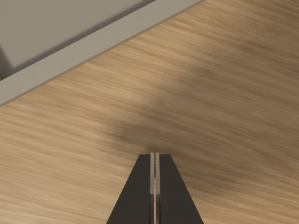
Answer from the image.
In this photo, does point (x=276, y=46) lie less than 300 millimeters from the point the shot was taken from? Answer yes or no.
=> Yes.
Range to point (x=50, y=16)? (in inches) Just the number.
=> 4.9
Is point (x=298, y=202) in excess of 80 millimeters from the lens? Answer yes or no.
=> Yes.
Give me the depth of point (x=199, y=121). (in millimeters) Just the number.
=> 138
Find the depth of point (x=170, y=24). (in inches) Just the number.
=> 5.1
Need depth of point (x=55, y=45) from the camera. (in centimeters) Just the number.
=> 12.5
